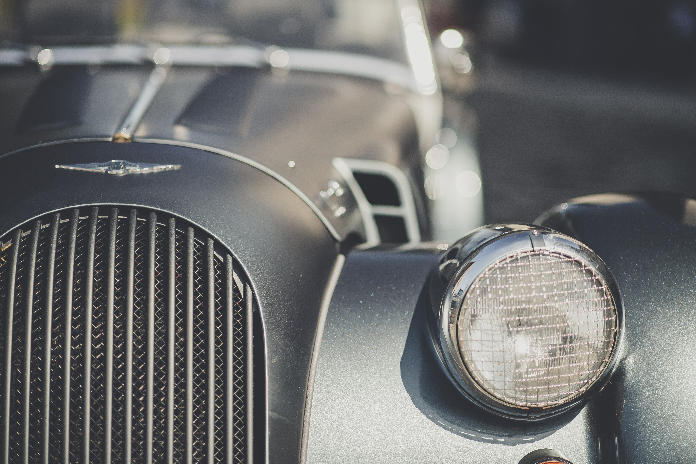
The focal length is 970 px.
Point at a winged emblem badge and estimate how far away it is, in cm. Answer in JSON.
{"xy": [120, 168], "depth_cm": 113.5}
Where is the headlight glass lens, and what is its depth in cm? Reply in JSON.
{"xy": [537, 328], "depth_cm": 104.2}
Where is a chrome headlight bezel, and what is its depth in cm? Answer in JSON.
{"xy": [477, 266], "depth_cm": 105.2}
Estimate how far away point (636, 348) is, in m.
1.09
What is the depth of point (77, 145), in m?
1.19
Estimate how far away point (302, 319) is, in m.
1.12
